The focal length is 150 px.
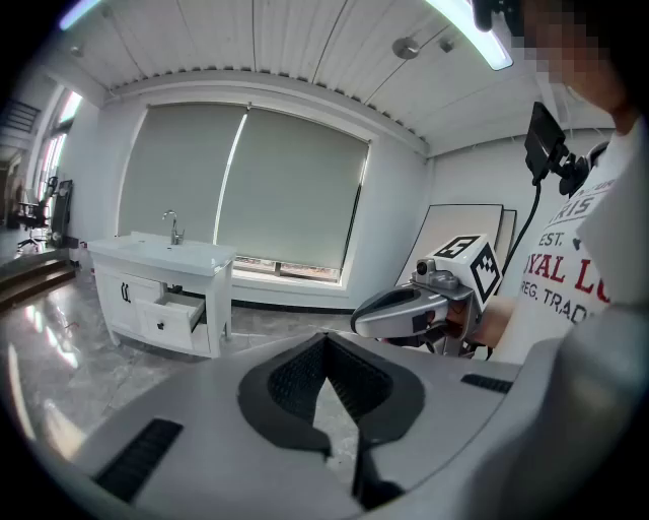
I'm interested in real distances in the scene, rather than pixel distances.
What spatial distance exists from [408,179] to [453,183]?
2.325ft

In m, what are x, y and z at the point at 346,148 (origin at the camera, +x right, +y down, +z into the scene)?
(0.308, -1.613, 1.925)

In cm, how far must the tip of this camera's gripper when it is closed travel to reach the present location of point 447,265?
16.1

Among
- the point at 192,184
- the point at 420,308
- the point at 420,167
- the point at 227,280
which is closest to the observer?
the point at 420,308

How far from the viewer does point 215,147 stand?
1.449 meters

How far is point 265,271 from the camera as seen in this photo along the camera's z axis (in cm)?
206.9

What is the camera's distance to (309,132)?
1.735 meters

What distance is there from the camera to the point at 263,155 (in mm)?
1659

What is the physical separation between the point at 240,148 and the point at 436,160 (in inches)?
118.26

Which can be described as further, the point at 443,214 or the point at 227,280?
the point at 443,214

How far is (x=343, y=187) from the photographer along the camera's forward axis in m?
2.049

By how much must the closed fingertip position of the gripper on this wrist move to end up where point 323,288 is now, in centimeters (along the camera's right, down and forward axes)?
(-2.2, 33.5, 191.7)

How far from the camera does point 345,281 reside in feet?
7.135

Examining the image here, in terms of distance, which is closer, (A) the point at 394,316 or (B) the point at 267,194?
(A) the point at 394,316

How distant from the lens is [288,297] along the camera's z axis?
190.5cm

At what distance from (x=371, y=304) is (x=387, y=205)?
224.2cm

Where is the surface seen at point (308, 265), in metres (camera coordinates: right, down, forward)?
(-0.230, 0.079, 2.152)

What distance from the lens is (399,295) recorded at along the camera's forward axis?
0.188m

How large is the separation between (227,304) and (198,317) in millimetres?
522

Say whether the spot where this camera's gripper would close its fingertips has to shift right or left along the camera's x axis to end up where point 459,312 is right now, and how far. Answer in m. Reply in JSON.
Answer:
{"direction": "right", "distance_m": 0.147}

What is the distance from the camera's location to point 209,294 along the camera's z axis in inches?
28.59

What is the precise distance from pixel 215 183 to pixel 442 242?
9.160 ft

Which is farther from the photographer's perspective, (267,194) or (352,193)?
(352,193)

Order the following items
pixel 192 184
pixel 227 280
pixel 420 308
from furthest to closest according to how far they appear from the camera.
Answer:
pixel 192 184, pixel 227 280, pixel 420 308

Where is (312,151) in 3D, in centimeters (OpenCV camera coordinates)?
(-16.5, -146.2, 181.5)

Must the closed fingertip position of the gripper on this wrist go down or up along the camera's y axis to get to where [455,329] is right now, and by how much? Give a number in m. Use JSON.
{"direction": "down", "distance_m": 0.034}

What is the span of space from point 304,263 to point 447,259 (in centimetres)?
201.4
